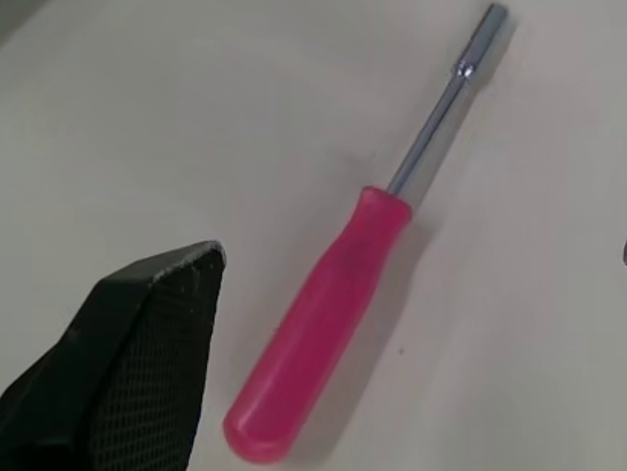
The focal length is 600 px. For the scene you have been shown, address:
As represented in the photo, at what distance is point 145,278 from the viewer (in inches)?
3.04

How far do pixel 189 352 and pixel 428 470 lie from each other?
106 mm

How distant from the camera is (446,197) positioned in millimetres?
192

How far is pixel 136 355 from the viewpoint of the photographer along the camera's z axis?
69 millimetres

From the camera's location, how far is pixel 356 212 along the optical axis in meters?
0.185

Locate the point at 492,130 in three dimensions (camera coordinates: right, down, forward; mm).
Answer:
(61, -36, 199)

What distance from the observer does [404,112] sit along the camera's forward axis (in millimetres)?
203

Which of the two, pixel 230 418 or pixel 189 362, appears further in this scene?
pixel 230 418

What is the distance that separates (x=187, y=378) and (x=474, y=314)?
0.115 metres

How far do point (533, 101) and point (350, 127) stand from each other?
6.5 cm

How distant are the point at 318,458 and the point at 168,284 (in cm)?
10.8

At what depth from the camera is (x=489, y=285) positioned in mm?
181

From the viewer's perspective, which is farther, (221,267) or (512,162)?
(512,162)

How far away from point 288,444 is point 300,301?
0.039 m

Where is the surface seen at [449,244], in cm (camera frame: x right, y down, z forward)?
(4.3, 0.3, 18.7)

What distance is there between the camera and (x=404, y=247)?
0.187 metres

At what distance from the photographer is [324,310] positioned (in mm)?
171

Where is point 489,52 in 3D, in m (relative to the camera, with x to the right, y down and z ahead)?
(0.063, -0.066, 0.208)

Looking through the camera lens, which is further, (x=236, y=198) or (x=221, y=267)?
(x=236, y=198)

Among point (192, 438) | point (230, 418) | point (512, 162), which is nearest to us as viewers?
point (192, 438)

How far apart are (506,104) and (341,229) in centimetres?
7.4

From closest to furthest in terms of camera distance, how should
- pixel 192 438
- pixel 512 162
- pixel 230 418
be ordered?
pixel 192 438, pixel 230 418, pixel 512 162

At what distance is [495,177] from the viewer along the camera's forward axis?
7.63 inches
